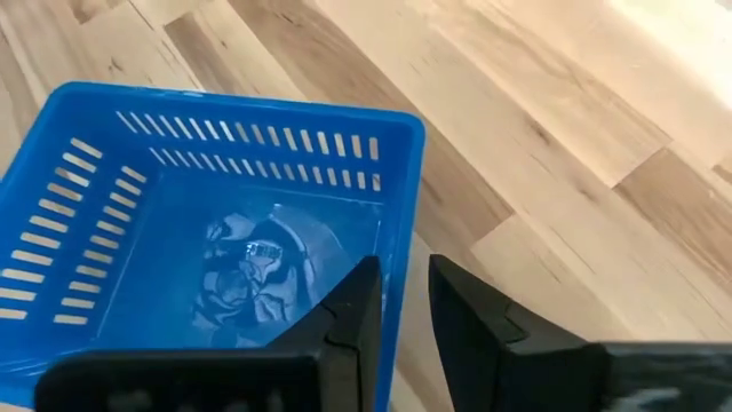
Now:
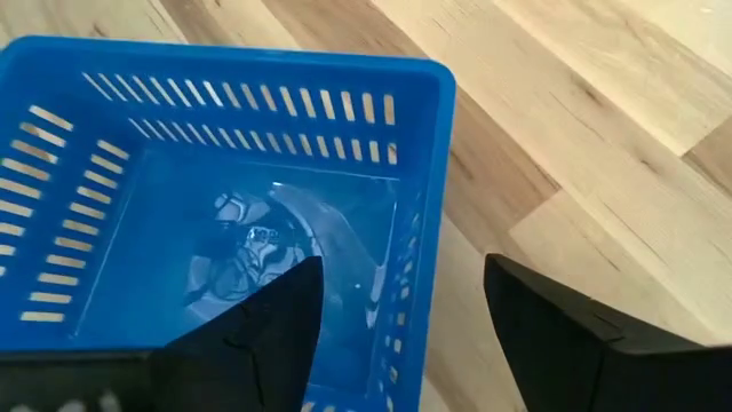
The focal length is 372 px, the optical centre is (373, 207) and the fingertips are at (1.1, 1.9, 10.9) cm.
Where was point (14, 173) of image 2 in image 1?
[55, 195]
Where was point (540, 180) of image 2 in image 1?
[497, 205]
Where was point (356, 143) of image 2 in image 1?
[346, 173]
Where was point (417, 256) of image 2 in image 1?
[392, 270]
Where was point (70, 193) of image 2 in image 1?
[98, 212]
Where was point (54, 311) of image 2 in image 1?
[79, 315]
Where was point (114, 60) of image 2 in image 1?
[144, 103]
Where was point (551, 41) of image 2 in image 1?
[510, 87]
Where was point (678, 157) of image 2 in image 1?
[610, 188]
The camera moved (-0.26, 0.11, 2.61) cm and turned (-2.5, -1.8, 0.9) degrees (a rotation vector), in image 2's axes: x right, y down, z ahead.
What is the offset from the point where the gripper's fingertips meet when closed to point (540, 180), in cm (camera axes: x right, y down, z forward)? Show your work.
In image 1: (497, 205)
Lens distortion: small
Corrected for the turn = (497, 205) rotated by (2.5, 1.8, -0.9) degrees = (510, 187)
Disparity in x = 510 - 540 = -30 px
Pixels from centre = 510 - 373 = 137 px
Depth = (focal length * move right - pixels from centre * move ahead) / disparity = (372 * (-0.26) - 137 * 2.61) / (-30) = (-96.72 - 357.57) / (-30) = -454.29 / (-30) = 15.1 cm
Right of the camera = (x - centre x) * depth / focal length = (540 - 373) * 15.1 / 372 = 6.8 cm
Down from the camera = (y - centre y) * depth / focal length = (180 - 207) * 15.1 / 372 = -1.1 cm
From the fingertips = (right, down, depth) - fingertips = (6.8, -1.1, 15.1) - (1.1, 1.9, 10.9) = (5.7, -3.0, 4.2) cm
Between the fingers? no
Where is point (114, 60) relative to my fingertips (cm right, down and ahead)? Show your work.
In image 1: (144, 103)
Lens distortion: small
Corrected for the turn = (144, 103) rotated by (2.5, 1.8, -0.9) degrees = (155, 91)
Disparity in x = 155 - 114 = 41 px
Pixels from centre = 155 - 373 = -218 px
Depth = (focal length * move right - pixels from centre * move ahead) / disparity = (372 * (-0.26) - (-218) * 2.61) / 41 = (-96.72 - (-568.98)) / 41 = 472.26 / 41 = 11.5 cm
Right of the camera = (x - centre x) * depth / focal length = (114 - 373) * 11.5 / 372 = -8.0 cm
Down from the camera = (y - centre y) * depth / focal length = (60 - 207) * 11.5 / 372 = -4.5 cm
From the fingertips = (right, down, depth) - fingertips = (-8.0, -4.5, 11.5) - (1.1, 1.9, 10.9) = (-9.1, -6.4, 0.6) cm
Between the fingers? no
